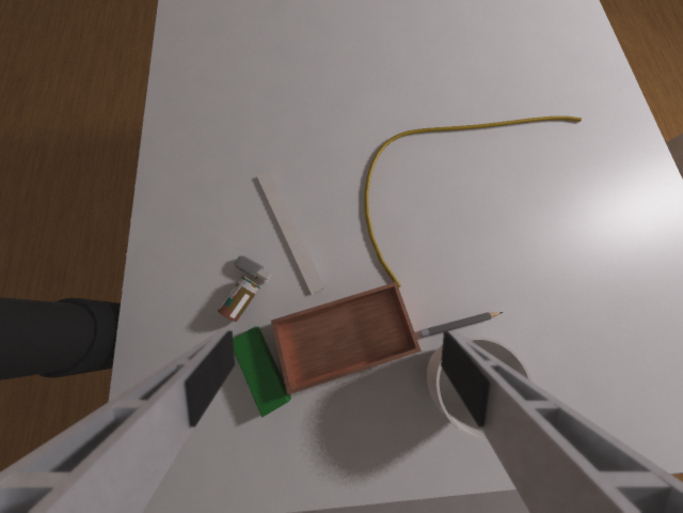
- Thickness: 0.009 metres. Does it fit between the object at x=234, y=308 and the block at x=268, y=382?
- yes
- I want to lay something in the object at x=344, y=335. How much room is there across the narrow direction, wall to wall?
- 0.071 metres
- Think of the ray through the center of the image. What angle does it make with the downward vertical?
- 15 degrees
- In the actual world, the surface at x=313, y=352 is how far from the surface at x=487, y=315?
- 0.215 metres
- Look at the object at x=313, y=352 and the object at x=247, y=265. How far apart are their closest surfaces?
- 0.051 metres
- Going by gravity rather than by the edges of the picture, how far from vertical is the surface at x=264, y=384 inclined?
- 90 degrees
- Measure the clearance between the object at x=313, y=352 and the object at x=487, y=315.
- 0.013 metres
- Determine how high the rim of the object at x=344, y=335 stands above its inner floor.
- 0.030 metres
